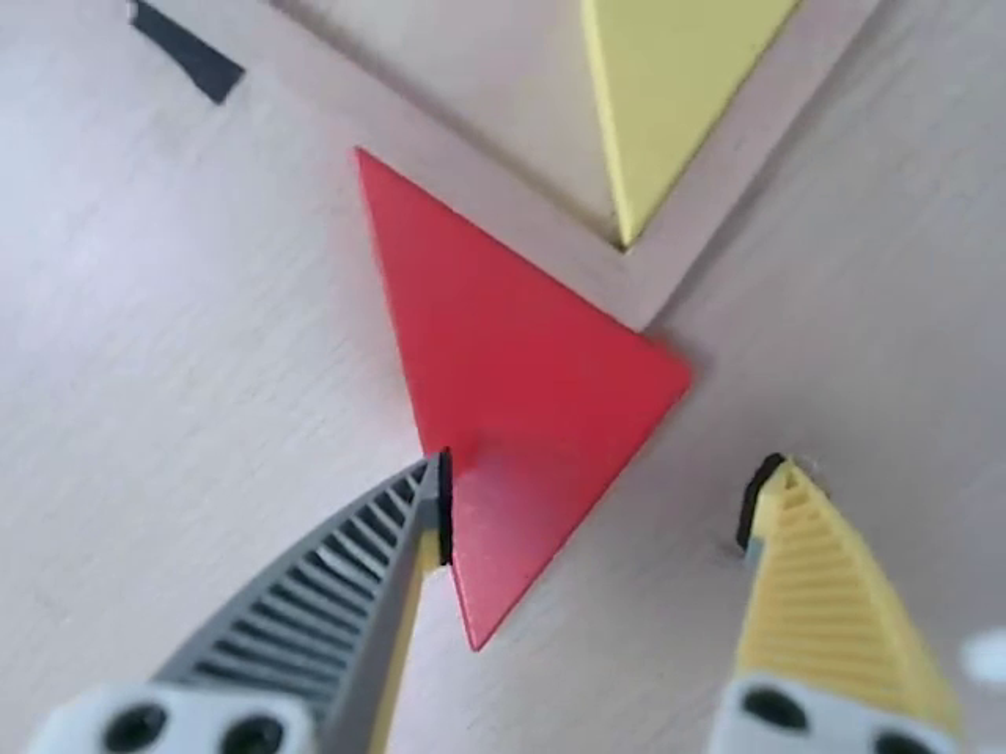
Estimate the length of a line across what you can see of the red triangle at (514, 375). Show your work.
True span ≈ 4.7 cm
Opposite edges: (410, 401), (666, 339)
Span in pixels = √((666 - 410)² + (401 - 339)²) = 263 px
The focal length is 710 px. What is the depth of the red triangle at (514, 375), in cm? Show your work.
Depth = focal length · true span / span in pixels = 710 · 4.7 / 263 = 12.7 cm
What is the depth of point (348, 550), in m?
0.10
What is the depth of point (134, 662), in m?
0.15
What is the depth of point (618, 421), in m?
0.13
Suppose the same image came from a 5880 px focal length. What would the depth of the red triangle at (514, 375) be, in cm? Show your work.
Depth = focal length · true span / span in pixels = 5880 · 4.7 / 263 = 105.1 cm
